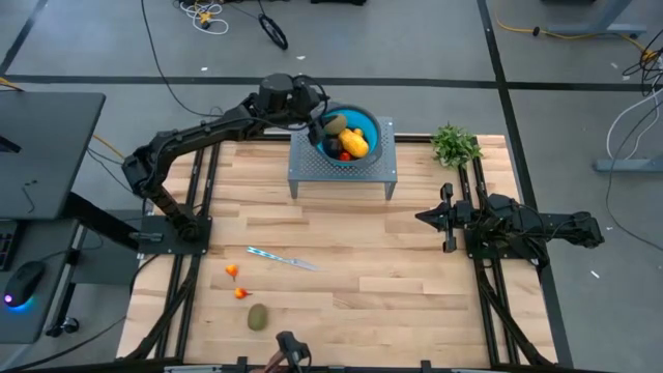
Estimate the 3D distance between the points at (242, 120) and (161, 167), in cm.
19.7
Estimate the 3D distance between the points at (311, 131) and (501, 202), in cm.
49.2
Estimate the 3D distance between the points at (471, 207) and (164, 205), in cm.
77.6
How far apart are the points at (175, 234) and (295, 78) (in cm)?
55.8
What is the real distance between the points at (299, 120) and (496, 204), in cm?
51.9
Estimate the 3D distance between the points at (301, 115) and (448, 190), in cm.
42.7
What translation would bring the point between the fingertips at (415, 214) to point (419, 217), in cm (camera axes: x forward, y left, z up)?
-0.8, -0.6, -0.5
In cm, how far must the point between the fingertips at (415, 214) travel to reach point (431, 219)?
4.1
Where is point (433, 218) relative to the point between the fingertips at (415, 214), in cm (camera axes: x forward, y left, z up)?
-1.7, -4.2, -0.7
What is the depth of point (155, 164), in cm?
67.0
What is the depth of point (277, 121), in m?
0.798
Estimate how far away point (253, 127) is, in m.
0.746
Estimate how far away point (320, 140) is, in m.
0.829
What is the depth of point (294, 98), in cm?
80.7
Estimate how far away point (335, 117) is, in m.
0.883
